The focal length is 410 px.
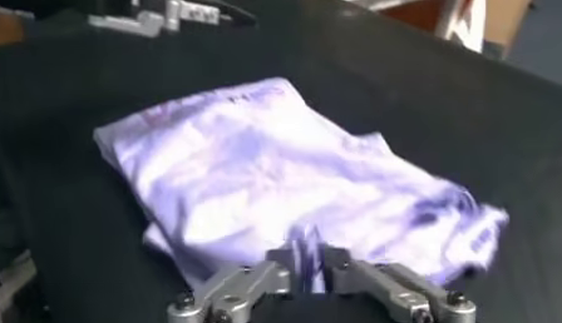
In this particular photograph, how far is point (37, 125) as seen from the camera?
0.415 metres

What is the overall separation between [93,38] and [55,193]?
33.6cm

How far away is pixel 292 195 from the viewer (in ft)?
0.977

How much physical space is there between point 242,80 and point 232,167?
0.211 meters

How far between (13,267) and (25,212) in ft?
2.805

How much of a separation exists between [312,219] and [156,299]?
0.114m

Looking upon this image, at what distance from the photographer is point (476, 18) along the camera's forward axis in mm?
1153

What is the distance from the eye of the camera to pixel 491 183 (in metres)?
0.365

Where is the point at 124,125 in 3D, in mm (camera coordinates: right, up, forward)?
(-136, 31, 362)

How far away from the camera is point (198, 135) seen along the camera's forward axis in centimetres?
34.5

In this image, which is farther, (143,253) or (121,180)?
(121,180)

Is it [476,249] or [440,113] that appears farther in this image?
[440,113]

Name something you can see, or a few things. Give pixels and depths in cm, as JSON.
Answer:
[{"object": "shirt", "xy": [261, 164], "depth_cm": 32.0}]

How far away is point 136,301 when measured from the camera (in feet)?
0.868

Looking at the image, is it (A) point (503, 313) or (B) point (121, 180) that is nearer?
(A) point (503, 313)

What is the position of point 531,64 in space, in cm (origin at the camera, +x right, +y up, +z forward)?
(154.6, 60.0, 249.9)

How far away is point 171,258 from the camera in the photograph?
28.8 centimetres

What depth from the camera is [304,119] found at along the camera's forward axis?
0.380 metres
